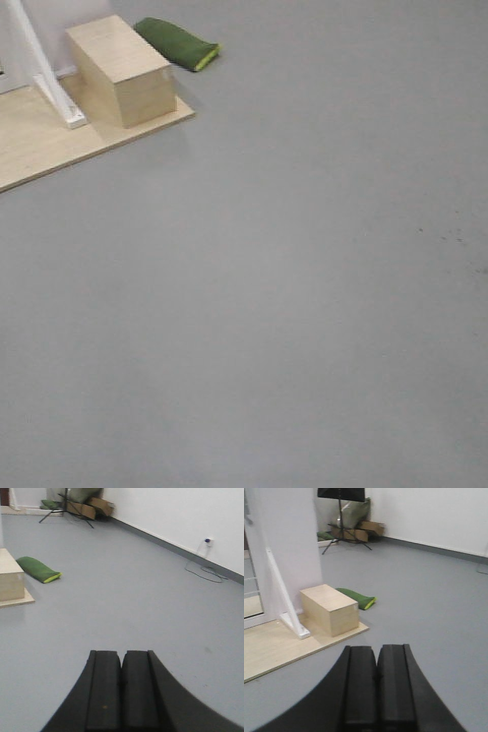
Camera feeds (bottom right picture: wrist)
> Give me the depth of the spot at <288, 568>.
About 194.2 centimetres.
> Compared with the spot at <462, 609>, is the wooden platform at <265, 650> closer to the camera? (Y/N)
Y.
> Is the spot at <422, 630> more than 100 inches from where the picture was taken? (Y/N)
N.
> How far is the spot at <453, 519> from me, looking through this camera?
About 358.8 centimetres.
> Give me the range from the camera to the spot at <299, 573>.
About 200.7 centimetres.
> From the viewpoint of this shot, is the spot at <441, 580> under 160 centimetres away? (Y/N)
N.
